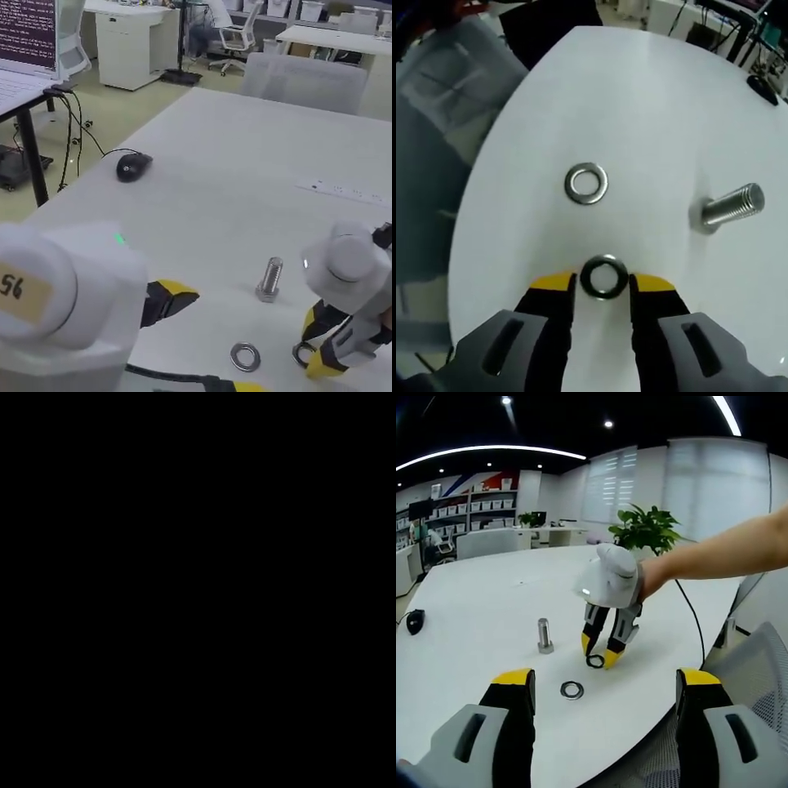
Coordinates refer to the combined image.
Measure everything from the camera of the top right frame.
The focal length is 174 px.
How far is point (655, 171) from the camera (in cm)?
14.2
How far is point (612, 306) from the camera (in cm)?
11.4
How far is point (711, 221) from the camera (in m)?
0.112
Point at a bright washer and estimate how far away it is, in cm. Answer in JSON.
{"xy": [572, 182], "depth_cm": 14.0}
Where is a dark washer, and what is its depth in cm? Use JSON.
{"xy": [604, 261], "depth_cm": 12.4}
